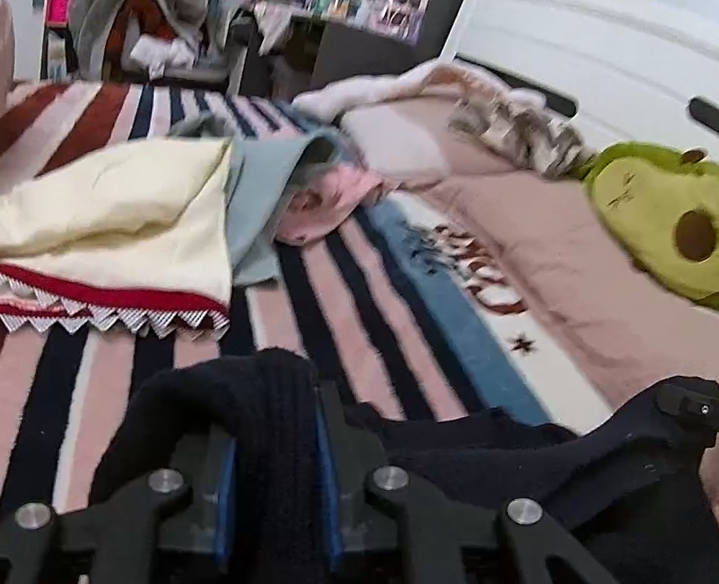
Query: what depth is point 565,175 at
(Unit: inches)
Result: 30.1 in
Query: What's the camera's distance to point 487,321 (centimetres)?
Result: 49.9 cm
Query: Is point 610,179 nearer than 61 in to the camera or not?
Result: Yes
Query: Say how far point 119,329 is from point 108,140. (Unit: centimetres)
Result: 47.0 cm
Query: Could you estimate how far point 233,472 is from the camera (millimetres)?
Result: 87 mm
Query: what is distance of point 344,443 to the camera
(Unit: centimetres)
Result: 9.6 cm
